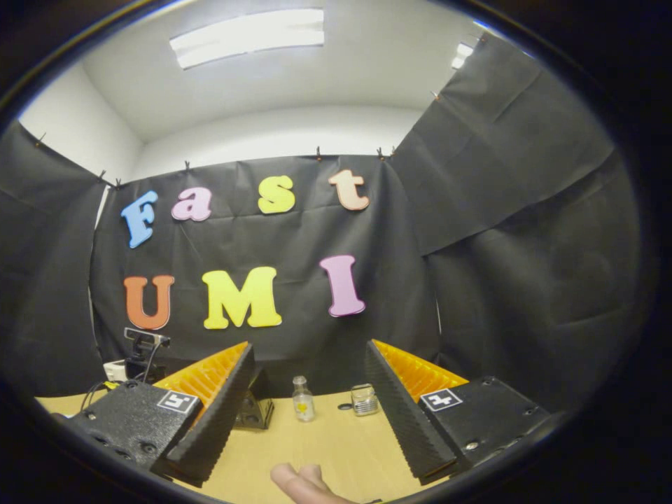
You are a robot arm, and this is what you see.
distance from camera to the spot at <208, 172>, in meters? 1.120 m.
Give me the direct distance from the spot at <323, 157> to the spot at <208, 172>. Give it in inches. Estimated: 28.7 in.
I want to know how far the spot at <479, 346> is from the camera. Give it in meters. 0.724 m or so.
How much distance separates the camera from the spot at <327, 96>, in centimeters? Looks like 195.1 cm.
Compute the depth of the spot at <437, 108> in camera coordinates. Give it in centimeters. I'd estimate 86.9 cm.
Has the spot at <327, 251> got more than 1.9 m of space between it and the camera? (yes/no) No.
